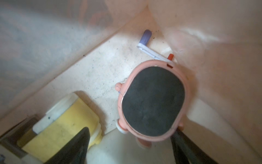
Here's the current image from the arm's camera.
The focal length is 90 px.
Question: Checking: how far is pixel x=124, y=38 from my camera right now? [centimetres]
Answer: Looks like 14 centimetres.

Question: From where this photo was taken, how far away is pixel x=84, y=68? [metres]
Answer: 0.15 metres or so.

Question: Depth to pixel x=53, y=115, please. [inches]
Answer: About 5 inches from the camera.

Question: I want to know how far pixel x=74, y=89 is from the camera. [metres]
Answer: 0.16 metres from the camera.

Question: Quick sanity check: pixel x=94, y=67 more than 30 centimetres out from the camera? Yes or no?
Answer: No

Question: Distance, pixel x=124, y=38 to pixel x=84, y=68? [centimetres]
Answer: roughly 8 centimetres

